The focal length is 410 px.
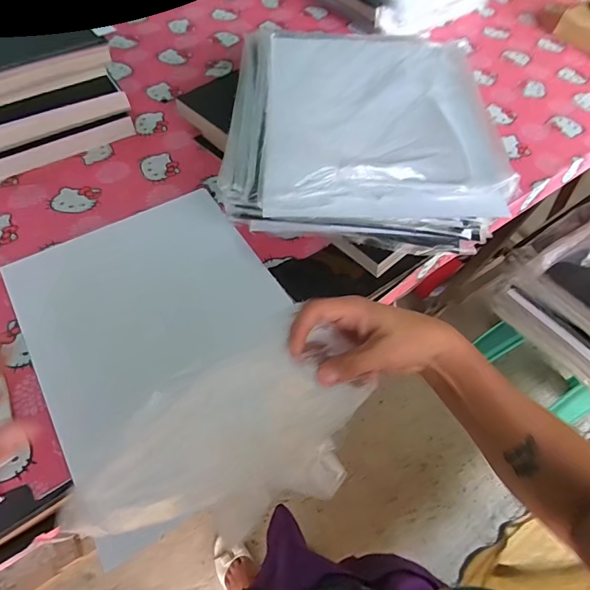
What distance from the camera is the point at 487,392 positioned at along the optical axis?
1.182 feet

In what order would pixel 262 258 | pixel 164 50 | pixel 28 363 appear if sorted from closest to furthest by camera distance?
1. pixel 28 363
2. pixel 262 258
3. pixel 164 50

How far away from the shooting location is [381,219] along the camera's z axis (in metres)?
0.661

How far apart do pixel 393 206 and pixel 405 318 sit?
36.0 centimetres

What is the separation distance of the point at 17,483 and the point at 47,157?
648mm

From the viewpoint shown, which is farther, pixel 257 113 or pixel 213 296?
pixel 257 113

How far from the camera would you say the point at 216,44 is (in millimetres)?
1161

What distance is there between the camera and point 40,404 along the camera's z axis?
57.6 cm

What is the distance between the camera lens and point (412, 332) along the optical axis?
0.338 m

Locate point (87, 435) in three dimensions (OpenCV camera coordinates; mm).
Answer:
(-282, 191, 550)

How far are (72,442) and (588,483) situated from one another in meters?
0.581

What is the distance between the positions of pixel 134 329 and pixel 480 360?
0.492 metres

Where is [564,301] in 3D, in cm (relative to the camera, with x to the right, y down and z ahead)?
(61.4, 1.5, 92.4)

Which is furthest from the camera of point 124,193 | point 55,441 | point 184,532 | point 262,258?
point 184,532

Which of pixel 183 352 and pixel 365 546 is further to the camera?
pixel 365 546

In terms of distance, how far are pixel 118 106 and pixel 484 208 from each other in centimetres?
75.0

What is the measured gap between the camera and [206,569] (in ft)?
4.034

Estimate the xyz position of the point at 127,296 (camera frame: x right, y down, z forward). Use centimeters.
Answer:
(-26.4, 0.3, 63.9)

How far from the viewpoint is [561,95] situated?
3.525ft

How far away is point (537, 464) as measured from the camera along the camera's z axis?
356 mm

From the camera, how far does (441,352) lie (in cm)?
34.8

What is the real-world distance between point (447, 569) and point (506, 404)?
122.5 cm

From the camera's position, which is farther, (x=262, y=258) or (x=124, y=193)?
(x=124, y=193)
